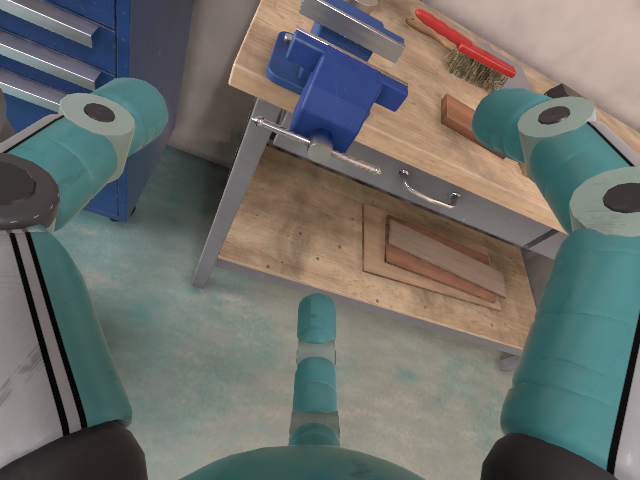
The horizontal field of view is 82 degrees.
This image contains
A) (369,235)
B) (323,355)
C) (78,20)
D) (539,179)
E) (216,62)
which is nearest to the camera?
(539,179)

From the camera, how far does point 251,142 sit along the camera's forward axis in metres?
0.705

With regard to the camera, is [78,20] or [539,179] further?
[78,20]

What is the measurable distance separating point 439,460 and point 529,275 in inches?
40.20

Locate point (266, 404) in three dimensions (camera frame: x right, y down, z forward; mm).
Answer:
(-167, 514, 1150)

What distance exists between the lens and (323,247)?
48.86 inches

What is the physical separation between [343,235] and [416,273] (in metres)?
0.303

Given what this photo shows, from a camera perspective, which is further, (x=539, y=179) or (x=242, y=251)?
(x=242, y=251)

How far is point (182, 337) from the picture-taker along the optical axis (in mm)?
1145

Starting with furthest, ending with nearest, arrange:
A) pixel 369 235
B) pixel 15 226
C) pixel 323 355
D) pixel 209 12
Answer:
pixel 369 235, pixel 209 12, pixel 323 355, pixel 15 226

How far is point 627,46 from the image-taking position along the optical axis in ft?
3.365

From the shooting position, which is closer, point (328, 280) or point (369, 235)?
point (328, 280)

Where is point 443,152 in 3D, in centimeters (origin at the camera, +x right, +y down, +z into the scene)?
(21.3, -15.1, 63.5)

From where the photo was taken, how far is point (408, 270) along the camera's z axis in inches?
52.29

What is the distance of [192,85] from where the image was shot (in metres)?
1.257

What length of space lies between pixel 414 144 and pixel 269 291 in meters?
0.887

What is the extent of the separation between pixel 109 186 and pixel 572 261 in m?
1.117

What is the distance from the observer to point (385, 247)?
1.339 metres

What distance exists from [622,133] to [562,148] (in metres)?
1.420

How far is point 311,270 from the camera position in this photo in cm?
117.3

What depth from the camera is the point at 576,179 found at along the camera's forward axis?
0.074m

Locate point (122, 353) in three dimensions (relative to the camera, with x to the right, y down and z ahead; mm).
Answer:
(-567, 326, 1056)

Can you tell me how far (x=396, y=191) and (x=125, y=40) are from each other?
1.899 feet
